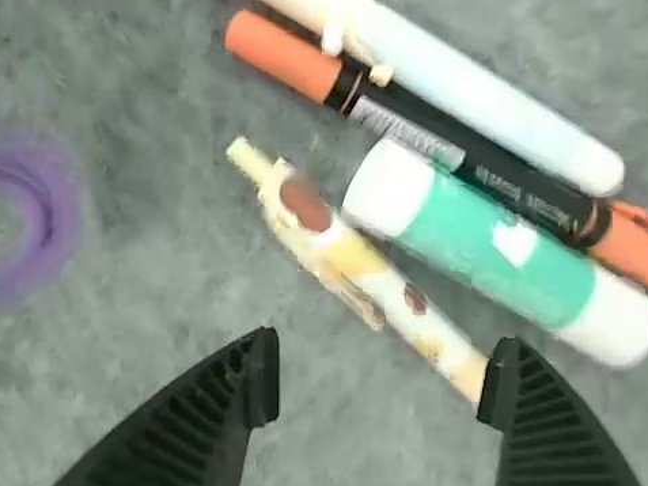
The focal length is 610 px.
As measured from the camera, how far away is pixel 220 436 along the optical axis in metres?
0.10

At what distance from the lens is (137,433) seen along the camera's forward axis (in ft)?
0.32

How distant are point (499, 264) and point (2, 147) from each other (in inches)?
4.70

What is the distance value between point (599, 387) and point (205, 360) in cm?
11.6

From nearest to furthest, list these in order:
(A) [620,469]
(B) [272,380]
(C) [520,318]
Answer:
(A) [620,469] → (B) [272,380] → (C) [520,318]

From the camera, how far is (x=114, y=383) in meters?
0.16

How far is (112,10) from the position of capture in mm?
141

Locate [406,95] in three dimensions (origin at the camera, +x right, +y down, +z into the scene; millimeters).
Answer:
(20, -35, 144)

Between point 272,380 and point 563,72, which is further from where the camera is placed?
point 563,72

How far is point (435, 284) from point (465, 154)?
0.04 meters

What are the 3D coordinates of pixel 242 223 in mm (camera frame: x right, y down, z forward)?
(-20, -5, 154)

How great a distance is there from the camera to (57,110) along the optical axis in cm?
14.5

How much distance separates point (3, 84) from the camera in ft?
0.47

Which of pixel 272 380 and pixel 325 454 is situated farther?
pixel 325 454

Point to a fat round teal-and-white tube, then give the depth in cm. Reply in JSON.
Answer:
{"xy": [496, 251], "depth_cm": 14.1}

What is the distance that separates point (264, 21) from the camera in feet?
0.45

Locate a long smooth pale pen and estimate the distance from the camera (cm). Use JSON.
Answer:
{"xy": [401, 53], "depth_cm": 14.0}

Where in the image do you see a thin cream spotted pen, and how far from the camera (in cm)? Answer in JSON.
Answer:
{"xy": [353, 265], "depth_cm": 14.8}

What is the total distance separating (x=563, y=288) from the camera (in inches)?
5.68

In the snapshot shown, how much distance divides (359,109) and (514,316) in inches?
2.78

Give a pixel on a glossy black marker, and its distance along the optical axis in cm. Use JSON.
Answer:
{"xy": [469, 169], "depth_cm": 14.7}
